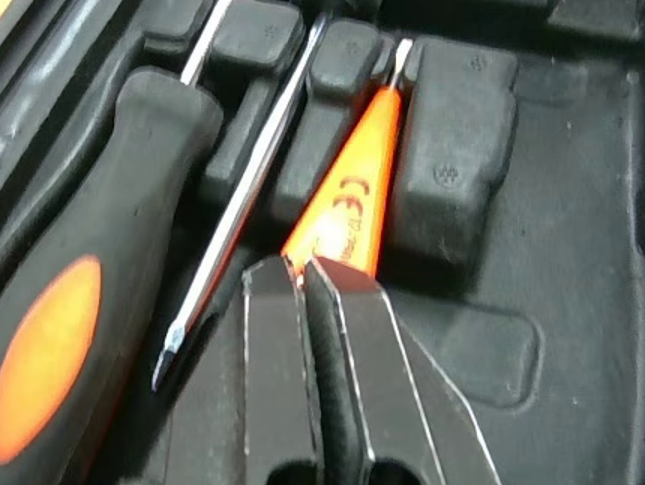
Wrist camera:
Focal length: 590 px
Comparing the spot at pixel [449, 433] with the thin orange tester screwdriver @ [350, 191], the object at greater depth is the thin orange tester screwdriver @ [350, 191].
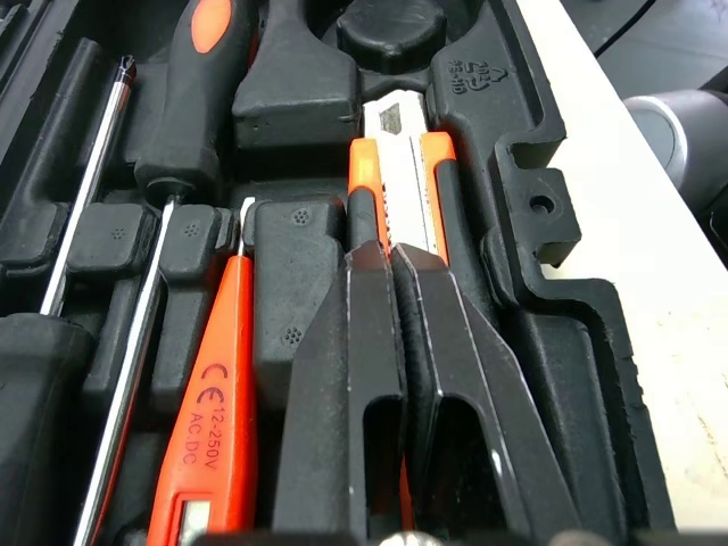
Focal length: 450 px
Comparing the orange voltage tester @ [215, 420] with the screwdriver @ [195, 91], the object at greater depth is the screwdriver.
